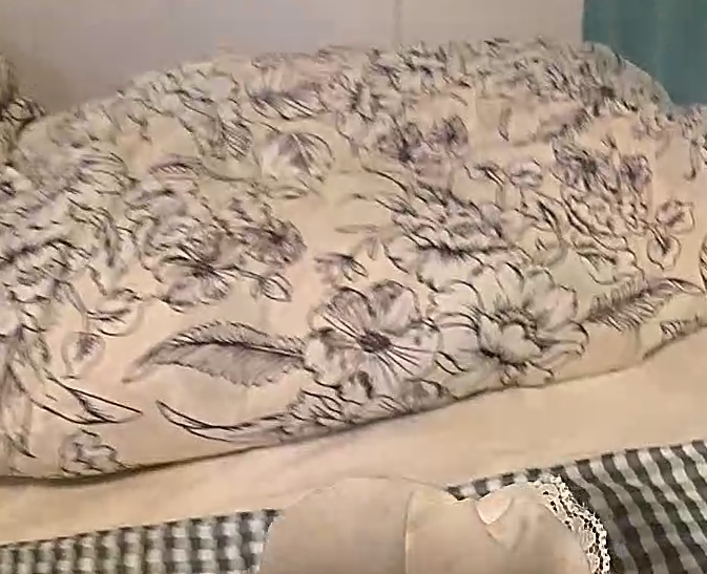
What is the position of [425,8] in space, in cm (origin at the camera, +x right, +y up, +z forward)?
(10.5, 51.0, 110.1)

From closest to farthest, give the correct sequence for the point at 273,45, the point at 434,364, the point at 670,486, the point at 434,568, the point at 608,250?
the point at 434,568, the point at 670,486, the point at 434,364, the point at 608,250, the point at 273,45

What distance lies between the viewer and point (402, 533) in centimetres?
8.1

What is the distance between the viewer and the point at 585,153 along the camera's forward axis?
1.989ft

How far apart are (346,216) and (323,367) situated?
0.453ft

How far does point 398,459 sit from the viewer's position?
1.563ft

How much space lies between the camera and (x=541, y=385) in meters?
0.540

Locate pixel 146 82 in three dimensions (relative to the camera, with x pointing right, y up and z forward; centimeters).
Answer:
(-25.5, 25.4, 73.4)

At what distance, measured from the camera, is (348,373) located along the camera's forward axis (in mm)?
484

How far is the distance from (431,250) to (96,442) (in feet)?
1.004

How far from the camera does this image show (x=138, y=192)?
0.542 metres

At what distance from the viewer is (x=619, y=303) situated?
1.750 ft

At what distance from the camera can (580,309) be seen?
0.524 metres

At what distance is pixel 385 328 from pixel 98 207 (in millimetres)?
268

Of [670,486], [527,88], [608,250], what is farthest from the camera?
[527,88]

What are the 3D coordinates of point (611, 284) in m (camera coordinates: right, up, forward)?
(0.223, 0.007, 0.536)

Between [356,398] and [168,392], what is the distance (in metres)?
0.143

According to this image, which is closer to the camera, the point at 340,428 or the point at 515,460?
the point at 515,460

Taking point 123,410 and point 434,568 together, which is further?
point 123,410

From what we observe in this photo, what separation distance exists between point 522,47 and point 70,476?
0.699 metres

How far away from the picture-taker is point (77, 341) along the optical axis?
46.7cm

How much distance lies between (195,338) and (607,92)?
0.530m
